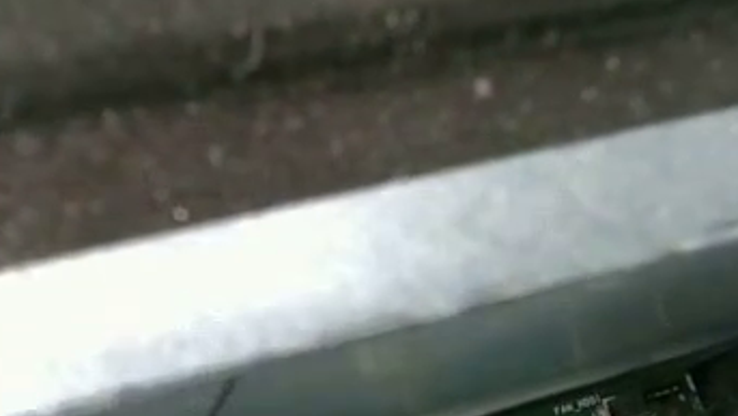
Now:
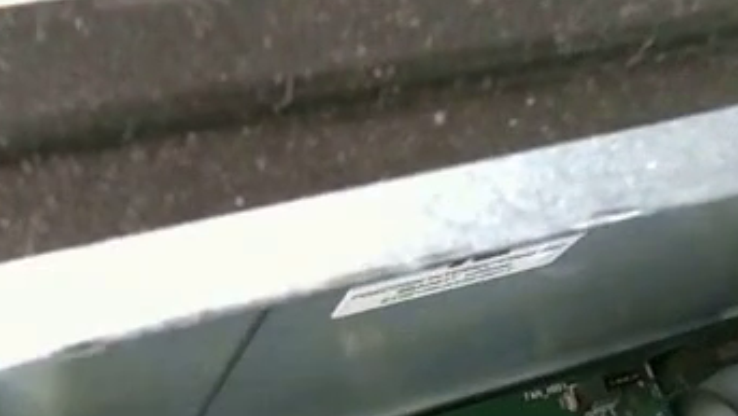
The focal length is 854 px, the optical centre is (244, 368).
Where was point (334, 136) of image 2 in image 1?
[327, 116]
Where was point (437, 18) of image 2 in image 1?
out of view
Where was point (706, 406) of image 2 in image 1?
out of view
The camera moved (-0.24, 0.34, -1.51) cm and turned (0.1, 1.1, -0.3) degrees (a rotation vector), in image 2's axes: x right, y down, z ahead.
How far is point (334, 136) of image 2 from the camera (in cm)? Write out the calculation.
In image 1: (327, 116)
Lens distortion: small
Without the rotation = (327, 116) rotated by (-0.1, -1.1, 0.3) degrees = (312, 118)
Shift in x = 312 - 334 = -22 px
Pixels from centre = 312 - 244 = 68 px
Depth = (focal length * move right - pixels from centre * move ahead) / shift = (854 * (-0.24) - 68 * (-1.51)) / (-22) = (-204.96 - (-102.68)) / (-22) = -102.28 / (-22) = 4.6 cm
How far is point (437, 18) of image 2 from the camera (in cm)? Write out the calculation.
In image 1: out of view, so can't triangulate
Depth ~ 4.8 cm
